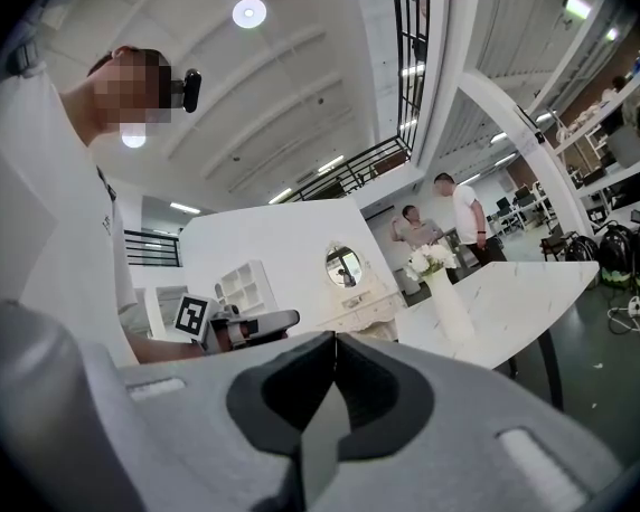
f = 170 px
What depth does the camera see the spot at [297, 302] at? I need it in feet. 7.8 ft
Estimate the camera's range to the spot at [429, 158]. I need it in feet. 8.3 ft
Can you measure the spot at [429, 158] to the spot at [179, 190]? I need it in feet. 22.4 ft
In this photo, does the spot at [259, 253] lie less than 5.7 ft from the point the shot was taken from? No
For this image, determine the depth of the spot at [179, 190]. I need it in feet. 14.4 ft
